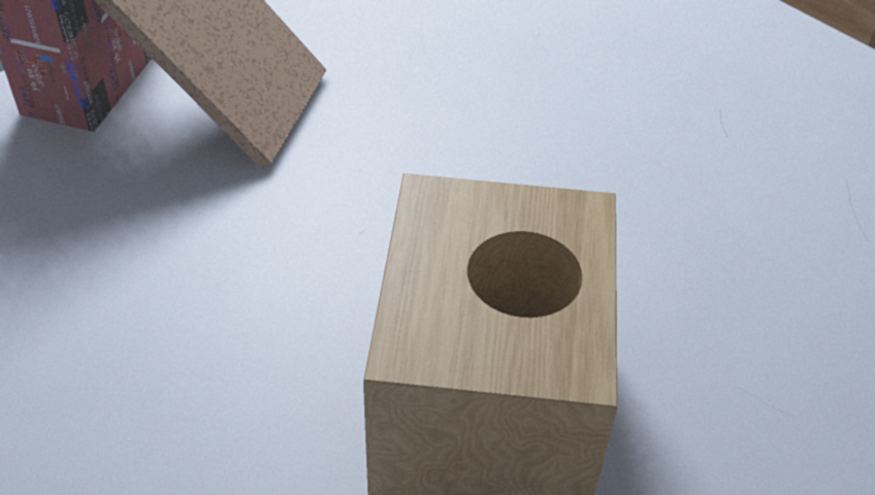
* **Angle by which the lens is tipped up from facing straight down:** 43°
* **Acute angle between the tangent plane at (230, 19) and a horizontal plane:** 49°
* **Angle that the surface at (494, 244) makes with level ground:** 90°
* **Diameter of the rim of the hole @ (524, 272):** 3.5 centimetres
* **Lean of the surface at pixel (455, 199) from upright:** 90°
